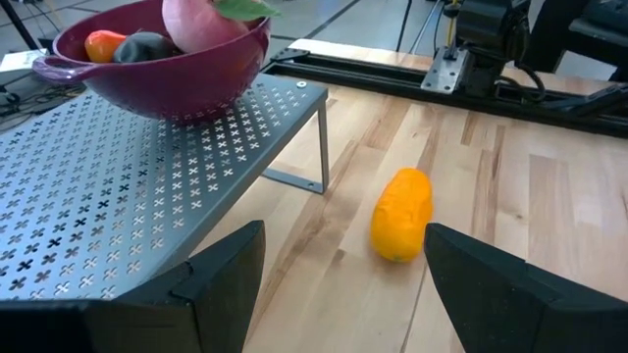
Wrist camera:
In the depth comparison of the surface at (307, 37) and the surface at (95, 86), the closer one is the surface at (95, 86).
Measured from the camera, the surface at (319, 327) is 0.269 m away.
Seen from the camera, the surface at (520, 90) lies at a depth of 0.491 m.
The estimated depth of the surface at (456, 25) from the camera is 0.439 m.
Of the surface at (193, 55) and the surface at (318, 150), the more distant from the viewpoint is the surface at (318, 150).
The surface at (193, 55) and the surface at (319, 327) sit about 0.229 m from each other.
